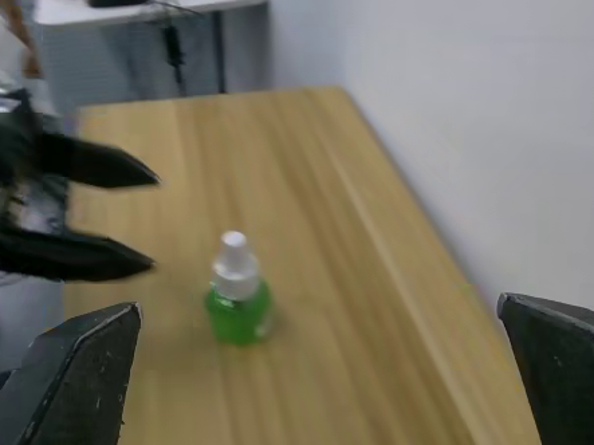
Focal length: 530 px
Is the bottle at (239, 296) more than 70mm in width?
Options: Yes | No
No

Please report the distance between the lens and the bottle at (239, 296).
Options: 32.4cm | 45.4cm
32.4cm

